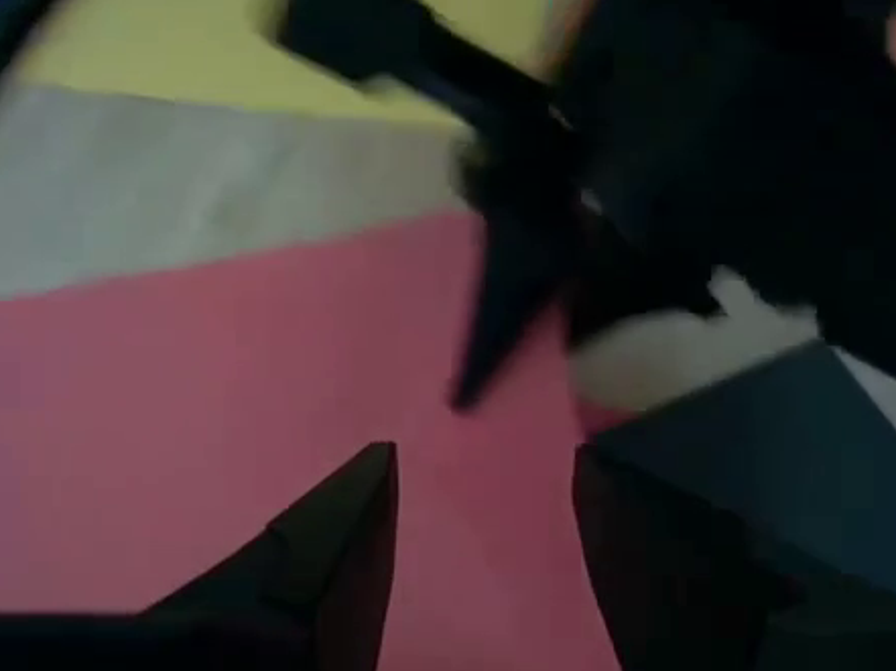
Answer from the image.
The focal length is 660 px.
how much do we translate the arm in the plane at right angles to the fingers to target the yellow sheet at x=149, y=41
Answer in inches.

left: 7.1in, up: 4.0in

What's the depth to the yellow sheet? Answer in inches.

approximately 15.7in

